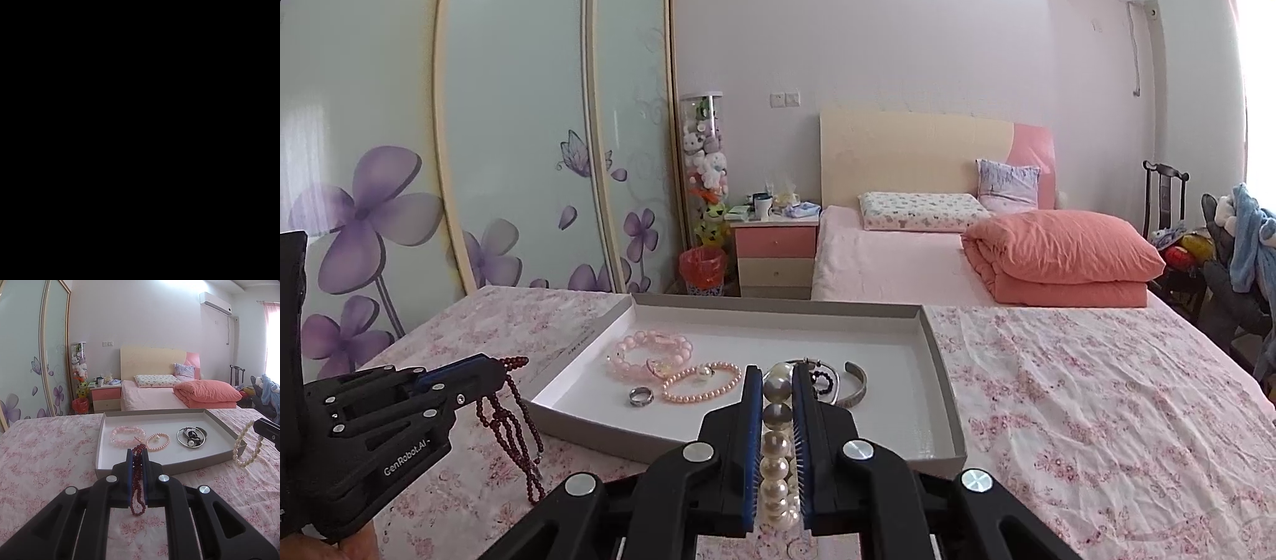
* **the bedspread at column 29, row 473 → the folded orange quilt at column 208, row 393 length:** 1.4 m
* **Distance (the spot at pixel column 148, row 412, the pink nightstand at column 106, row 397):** 1.6 m
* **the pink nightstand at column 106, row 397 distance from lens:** 1.9 m
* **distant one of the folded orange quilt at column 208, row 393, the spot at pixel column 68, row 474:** the folded orange quilt at column 208, row 393
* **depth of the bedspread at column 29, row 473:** 0.2 m
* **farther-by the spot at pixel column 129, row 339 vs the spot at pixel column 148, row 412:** 1.5 m
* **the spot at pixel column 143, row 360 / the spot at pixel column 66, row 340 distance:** 1.3 m
